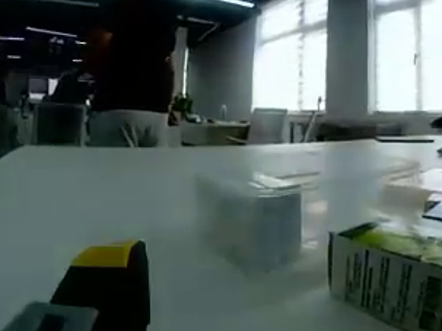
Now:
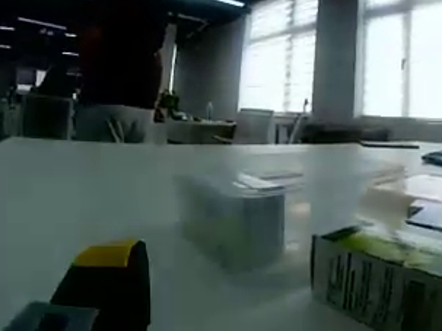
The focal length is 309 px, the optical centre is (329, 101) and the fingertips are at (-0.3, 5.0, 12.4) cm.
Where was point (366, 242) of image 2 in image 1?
[383, 238]
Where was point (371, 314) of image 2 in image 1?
[389, 310]
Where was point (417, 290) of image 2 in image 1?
[435, 286]
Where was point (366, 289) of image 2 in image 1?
[384, 285]
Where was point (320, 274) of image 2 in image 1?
[337, 272]
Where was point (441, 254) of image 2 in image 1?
out of view
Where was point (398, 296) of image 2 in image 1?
[416, 292]
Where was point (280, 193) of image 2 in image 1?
[297, 191]
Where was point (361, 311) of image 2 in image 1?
[378, 308]
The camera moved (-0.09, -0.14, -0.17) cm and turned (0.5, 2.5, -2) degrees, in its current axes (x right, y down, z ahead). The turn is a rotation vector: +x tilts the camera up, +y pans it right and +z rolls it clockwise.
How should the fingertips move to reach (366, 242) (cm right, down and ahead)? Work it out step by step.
Same point in image 1: (383, 238)
Lens distortion: too large to triangulate
Depth: about 18.0 cm
Right of the camera: about 2.4 cm
Down from the camera: about 9.0 cm
Offset = (right, down, depth) - fingertips = (2.4, 9.0, 18.0) - (-0.3, 5.0, 12.4) = (2.7, 4.0, 5.6) cm
Between the fingers? no
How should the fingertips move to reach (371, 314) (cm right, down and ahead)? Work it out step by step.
Same point in image 1: (389, 310)
Lens distortion: too large to triangulate
Depth: about 15.3 cm
Right of the camera: about 2.5 cm
Down from the camera: about 12.9 cm
Offset = (right, down, depth) - fingertips = (2.5, 12.9, 15.3) - (-0.3, 5.0, 12.4) = (2.8, 7.9, 2.9) cm
Between the fingers? no
